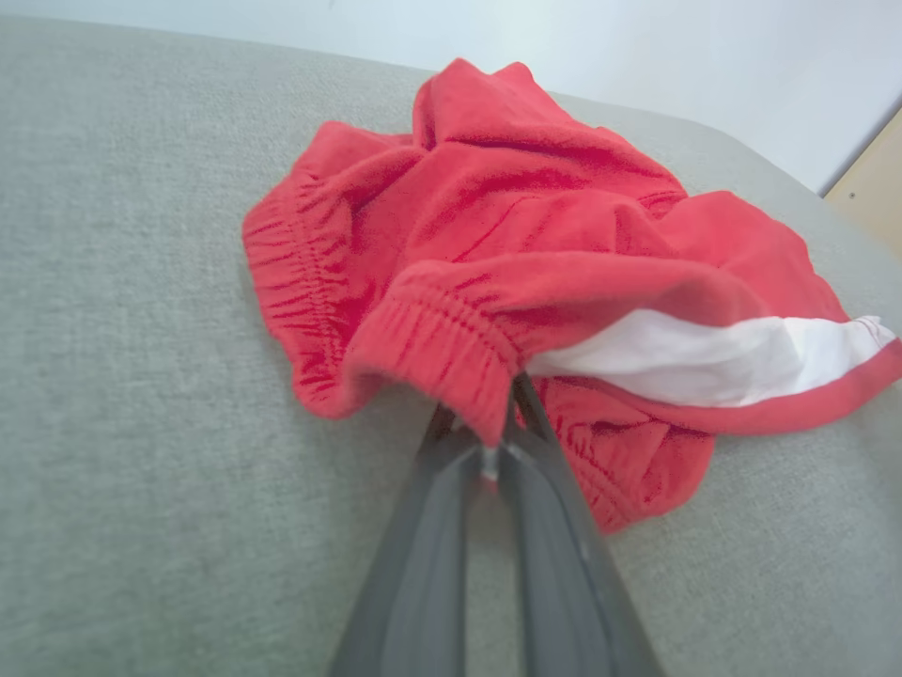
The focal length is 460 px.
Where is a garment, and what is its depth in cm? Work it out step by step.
Pixel: (463, 205)
Edges: (295, 164), (736, 433)
Apparent span = √((736 - 295)² + (433 - 164)²) = 517 px
Actual span ≈ 19.4 cm
Depth = focal length · actual span / apparent span = 460 · 19.4 / 517 = 17.3 cm
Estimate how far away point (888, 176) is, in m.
1.00
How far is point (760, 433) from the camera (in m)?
0.19
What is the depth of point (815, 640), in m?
0.15
